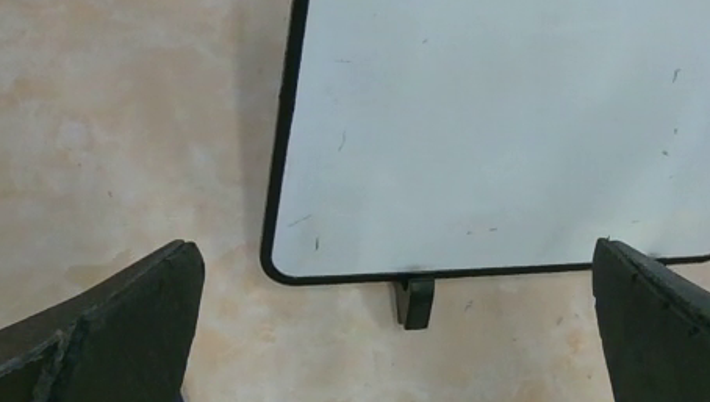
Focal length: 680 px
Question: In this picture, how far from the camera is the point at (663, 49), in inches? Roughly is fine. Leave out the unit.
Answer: 12

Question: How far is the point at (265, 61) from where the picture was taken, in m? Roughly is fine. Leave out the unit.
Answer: 0.40

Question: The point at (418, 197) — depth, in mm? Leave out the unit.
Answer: 323

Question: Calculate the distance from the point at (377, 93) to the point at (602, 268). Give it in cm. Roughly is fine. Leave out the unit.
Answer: 16

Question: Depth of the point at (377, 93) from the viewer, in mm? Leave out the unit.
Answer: 282

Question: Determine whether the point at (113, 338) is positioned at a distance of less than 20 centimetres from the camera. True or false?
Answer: True

